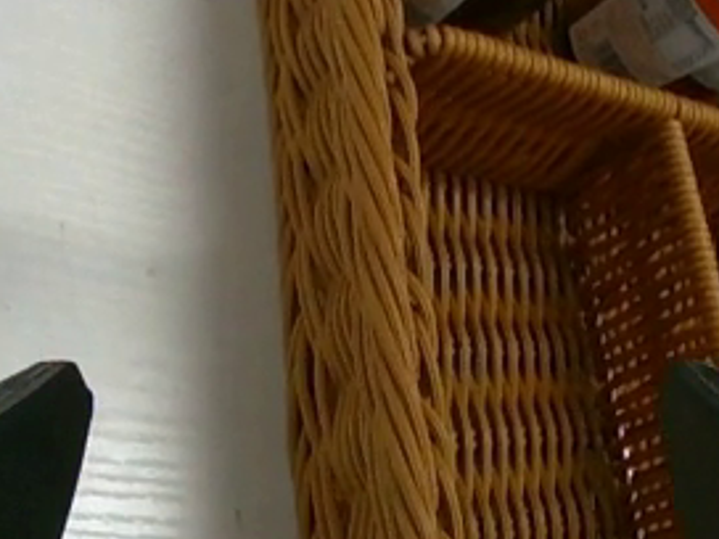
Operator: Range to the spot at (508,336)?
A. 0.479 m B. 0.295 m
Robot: B
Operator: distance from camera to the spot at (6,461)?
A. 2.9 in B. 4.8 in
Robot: B
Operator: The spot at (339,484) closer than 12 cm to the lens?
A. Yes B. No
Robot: B
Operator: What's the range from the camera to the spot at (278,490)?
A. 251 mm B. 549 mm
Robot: A
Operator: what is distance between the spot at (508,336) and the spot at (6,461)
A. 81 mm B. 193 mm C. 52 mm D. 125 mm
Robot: B
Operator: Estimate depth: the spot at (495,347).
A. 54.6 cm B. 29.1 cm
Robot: B
